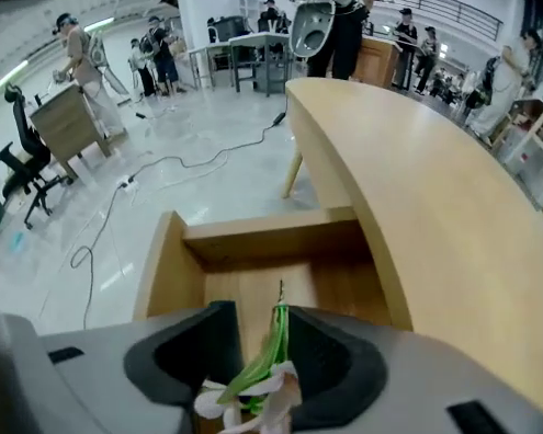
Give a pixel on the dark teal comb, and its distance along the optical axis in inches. Not visible
Camera distance of the point at (163, 303)? Answer in inches. Roughly is fine. Around 4 inches
The point at (201, 181) is how far from the camera? Answer in inches. Roughly is fine. Around 32 inches
